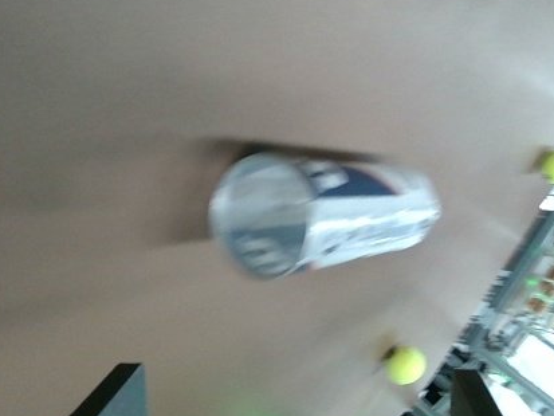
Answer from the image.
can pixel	(321,214)
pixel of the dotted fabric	Not in frame.
